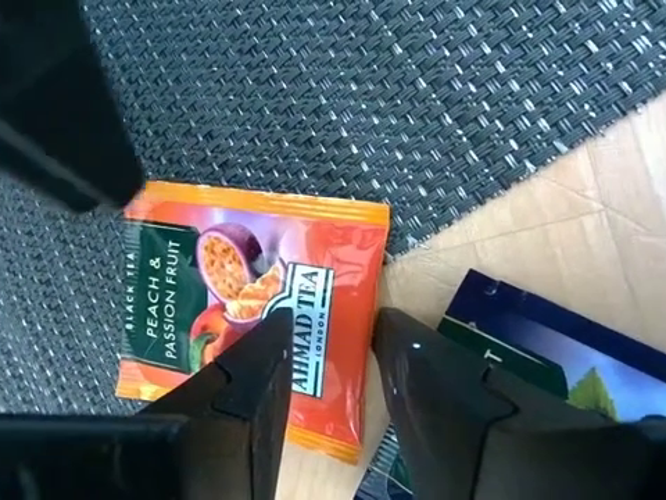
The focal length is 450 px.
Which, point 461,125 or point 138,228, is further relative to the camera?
point 138,228

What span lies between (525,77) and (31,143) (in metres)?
0.105

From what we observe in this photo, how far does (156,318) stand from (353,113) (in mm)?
80

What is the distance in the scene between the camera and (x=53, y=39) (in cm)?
9.0

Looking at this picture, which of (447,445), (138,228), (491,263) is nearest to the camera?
(447,445)

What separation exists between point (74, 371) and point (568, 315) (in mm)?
148

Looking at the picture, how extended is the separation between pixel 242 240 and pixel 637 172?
8.6cm

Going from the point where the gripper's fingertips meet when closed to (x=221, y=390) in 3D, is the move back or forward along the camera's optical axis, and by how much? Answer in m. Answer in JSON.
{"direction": "back", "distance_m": 0.045}

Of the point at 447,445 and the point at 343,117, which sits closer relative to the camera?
the point at 447,445

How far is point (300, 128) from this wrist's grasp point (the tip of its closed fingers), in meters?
0.052

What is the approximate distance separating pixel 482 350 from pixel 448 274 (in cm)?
1.8

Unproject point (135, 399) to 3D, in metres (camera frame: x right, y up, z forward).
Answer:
(-0.061, -0.046, 0.134)

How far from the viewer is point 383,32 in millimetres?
106

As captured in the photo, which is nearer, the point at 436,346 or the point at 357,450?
the point at 436,346

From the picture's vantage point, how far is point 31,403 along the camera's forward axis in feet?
0.504

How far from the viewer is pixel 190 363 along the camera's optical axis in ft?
0.404

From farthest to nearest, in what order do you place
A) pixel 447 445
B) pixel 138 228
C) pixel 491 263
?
1. pixel 138 228
2. pixel 491 263
3. pixel 447 445

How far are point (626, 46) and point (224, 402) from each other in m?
0.096

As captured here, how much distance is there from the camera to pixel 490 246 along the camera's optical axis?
0.098 m

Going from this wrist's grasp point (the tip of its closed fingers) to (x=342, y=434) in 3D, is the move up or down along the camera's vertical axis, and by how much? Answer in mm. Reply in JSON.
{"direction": "down", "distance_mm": 24}

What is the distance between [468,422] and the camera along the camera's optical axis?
0.222 feet

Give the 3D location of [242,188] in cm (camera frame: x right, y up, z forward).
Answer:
(-2.5, 1.7, 12.0)

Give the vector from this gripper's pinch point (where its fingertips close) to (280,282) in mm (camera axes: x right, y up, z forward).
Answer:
(-14, 12, 3)

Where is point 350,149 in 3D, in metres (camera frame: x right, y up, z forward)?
(0.004, 0.024, 0.109)

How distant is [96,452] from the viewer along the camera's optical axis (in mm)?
34

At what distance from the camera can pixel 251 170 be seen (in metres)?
0.119

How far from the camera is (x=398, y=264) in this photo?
0.344ft
